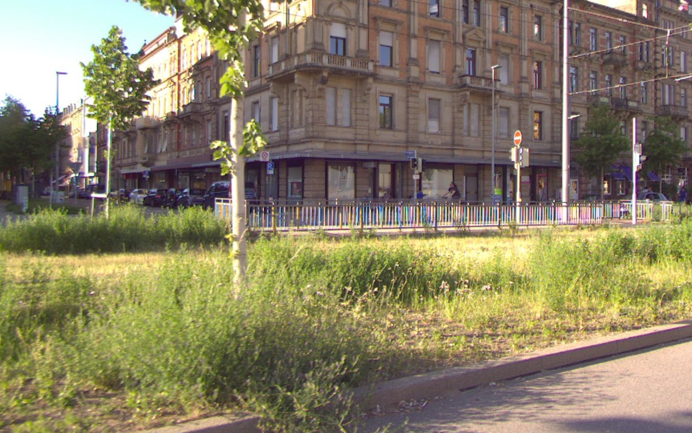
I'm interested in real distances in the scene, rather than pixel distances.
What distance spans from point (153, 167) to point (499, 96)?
3485cm

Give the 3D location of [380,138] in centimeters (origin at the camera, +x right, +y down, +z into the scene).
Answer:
(223, -490, 3523)

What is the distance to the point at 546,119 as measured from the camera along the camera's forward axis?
44.2 metres

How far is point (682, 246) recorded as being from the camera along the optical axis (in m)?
10.4

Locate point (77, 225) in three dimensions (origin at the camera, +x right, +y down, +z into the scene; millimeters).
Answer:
(-5980, 183, 12173)

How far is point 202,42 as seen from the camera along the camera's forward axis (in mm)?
4563

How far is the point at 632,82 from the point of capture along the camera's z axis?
5001 cm

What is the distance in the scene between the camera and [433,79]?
37510 millimetres

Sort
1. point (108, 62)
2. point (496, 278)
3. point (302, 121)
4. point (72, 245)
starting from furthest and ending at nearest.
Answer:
point (302, 121) → point (108, 62) → point (72, 245) → point (496, 278)

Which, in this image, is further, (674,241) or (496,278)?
(674,241)

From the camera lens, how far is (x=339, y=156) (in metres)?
33.4

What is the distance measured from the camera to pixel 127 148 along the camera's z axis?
69.9 m

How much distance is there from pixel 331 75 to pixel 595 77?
27.3 meters

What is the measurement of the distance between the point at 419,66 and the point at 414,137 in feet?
15.9

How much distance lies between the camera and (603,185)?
49.3 meters

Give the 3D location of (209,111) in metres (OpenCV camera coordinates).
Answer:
(-11.61, -8.64, 45.93)

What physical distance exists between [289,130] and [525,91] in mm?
19606

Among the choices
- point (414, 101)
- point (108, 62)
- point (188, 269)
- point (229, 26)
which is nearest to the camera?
point (229, 26)

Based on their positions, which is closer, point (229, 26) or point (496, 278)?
point (229, 26)

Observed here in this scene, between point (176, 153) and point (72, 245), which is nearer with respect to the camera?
point (72, 245)

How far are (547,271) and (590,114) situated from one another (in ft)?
121

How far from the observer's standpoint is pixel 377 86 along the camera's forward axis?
35.1m

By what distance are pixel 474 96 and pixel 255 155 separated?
3740cm
